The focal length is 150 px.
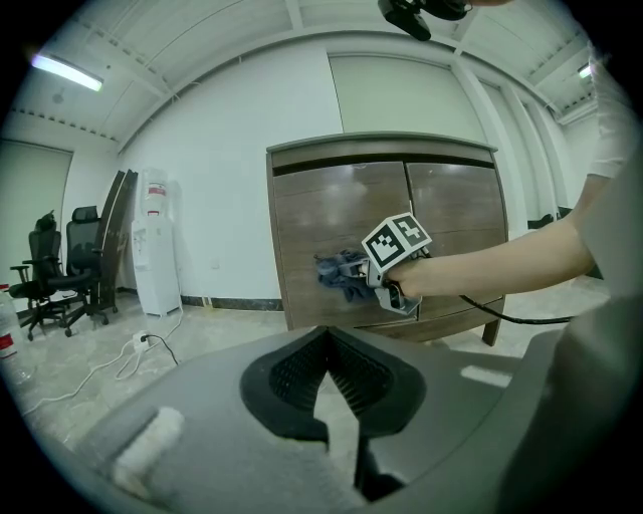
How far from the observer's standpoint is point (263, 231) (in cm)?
94.5

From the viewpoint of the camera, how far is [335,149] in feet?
1.176

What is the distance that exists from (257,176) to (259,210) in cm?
24.3

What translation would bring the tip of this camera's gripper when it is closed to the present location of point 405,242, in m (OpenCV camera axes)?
(0.111, -0.071, 0.095)

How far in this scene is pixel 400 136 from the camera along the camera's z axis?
12.96 inches

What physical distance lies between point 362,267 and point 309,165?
11.97 inches

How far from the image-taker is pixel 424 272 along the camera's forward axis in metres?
0.211

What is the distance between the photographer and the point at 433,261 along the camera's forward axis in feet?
0.697

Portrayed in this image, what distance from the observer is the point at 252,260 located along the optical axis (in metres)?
0.971

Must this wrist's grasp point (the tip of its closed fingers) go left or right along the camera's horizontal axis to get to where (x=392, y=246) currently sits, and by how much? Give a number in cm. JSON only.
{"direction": "right", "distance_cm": 9.6}

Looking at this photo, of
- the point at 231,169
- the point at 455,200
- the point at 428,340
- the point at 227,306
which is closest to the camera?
the point at 455,200

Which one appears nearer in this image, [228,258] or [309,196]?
[309,196]

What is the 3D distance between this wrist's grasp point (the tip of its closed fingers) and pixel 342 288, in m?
0.250

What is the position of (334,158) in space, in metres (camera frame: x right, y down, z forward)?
(0.028, -0.258, 0.364)

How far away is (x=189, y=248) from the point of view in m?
1.022

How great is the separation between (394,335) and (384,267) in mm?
287

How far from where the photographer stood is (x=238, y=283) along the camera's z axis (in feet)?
3.281

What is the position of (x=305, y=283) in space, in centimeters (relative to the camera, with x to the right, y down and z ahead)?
(-4.7, 7.8, 39.9)

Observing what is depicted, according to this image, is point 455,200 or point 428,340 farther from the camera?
point 428,340

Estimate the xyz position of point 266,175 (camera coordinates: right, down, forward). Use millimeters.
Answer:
(-159, -223, 381)

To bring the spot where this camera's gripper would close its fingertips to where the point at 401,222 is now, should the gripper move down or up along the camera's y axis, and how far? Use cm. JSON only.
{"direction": "up", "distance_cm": 10.4}

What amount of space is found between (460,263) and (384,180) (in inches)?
10.77

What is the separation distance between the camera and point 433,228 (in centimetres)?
35.3

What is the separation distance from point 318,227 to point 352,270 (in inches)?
5.72

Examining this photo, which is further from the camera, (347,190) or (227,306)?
(227,306)

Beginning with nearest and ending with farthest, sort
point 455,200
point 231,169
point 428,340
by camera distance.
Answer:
1. point 455,200
2. point 428,340
3. point 231,169
